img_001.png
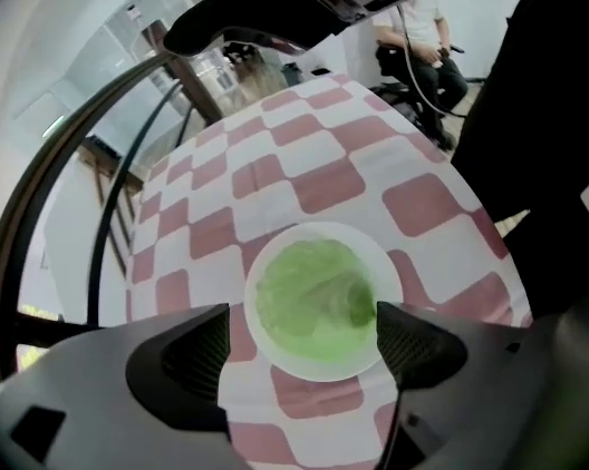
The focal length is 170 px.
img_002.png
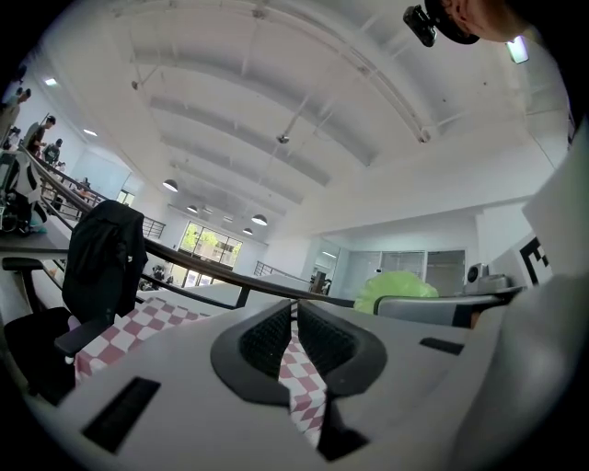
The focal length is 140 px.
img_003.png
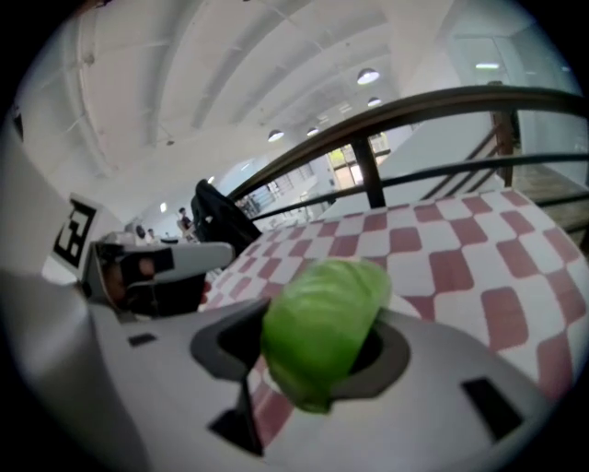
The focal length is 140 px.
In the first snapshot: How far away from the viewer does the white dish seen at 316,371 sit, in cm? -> Around 12.3 centimetres.
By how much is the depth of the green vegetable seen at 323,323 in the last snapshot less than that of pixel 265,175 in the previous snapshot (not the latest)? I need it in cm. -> 421.2 centimetres.
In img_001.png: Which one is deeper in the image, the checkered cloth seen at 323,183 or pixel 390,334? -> The checkered cloth seen at 323,183.
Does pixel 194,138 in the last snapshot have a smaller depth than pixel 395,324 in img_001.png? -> No.
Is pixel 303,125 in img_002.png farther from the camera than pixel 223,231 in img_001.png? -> Yes.
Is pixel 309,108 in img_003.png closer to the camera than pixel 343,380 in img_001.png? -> No.
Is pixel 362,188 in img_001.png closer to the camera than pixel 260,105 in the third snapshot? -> Yes.
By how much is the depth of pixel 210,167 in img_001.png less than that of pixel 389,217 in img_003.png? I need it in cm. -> 6.2 centimetres.
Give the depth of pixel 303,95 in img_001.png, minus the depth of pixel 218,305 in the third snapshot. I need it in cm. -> -7.4 centimetres.
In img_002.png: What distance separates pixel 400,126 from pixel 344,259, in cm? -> Around 393.6 centimetres.
